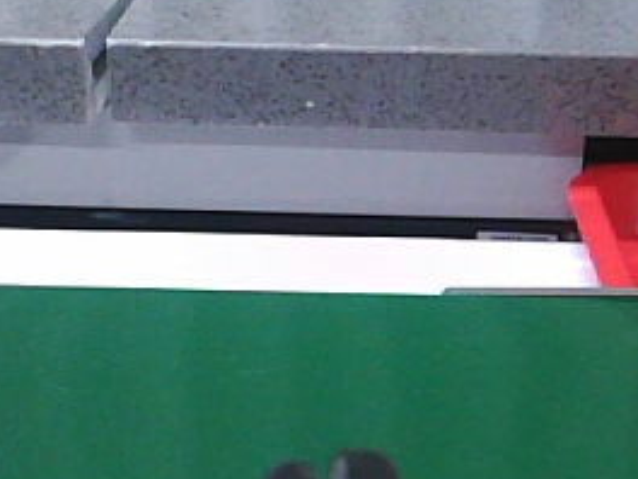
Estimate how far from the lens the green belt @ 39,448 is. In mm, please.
308 mm
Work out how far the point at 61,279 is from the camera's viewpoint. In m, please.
0.525 m
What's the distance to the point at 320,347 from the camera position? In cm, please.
35.2 cm
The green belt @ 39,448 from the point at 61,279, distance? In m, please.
0.224 m
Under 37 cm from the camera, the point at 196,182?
nope
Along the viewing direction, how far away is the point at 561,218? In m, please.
0.564 m
